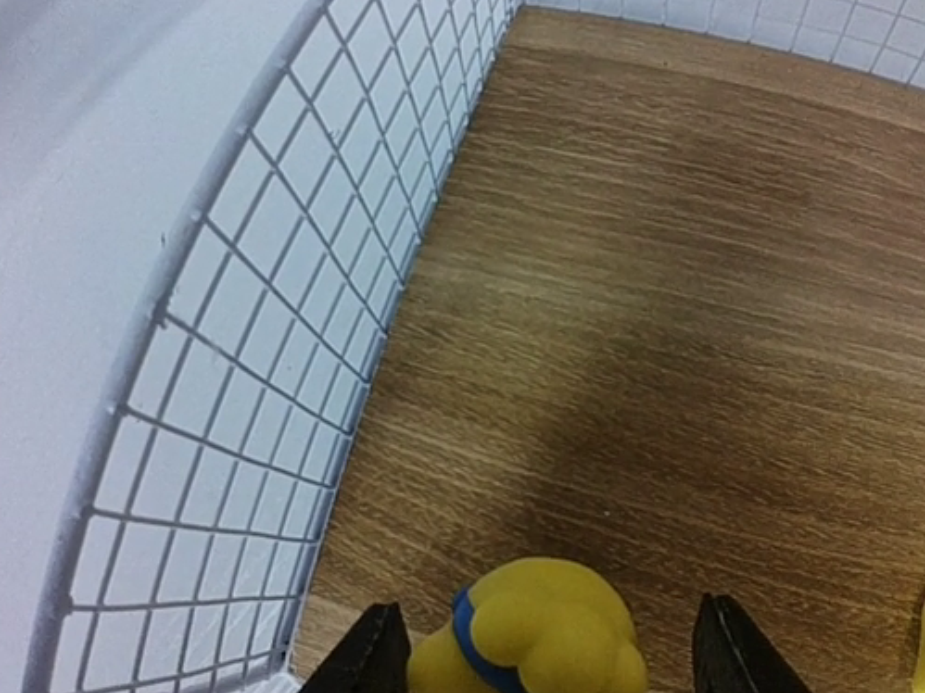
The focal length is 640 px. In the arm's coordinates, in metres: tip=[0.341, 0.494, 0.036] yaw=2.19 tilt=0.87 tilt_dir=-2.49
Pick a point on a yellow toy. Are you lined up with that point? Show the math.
Yellow toy: at (531, 660)
Where the gripper would land if lowered vertically: (548, 635)
Offset right in the picture ≈ -0.001 m
Offset up in the picture ≈ -0.001 m
Picture right, in the arm's axes = (cos(yaw), sin(yaw)) = (cos(2.19), sin(2.19)) = (-0.580, 0.814)
Picture up, in the arm's axes = (-sin(yaw), cos(yaw)) = (-0.814, -0.580)
Move = offset right × picture right + offset up × picture up = -0.001 × (-0.580, 0.814) + (-0.001) × (-0.814, -0.580) = (0.001, 0.000) m
Target = tip + move = (0.341, 0.494) + (0.001, 0.000) = (0.342, 0.494) m
Length of the move = √(0.001² + 0.000²) = 0.001 m
Lined up (within 0.02 m)? 0.001 < 0.02, so yes
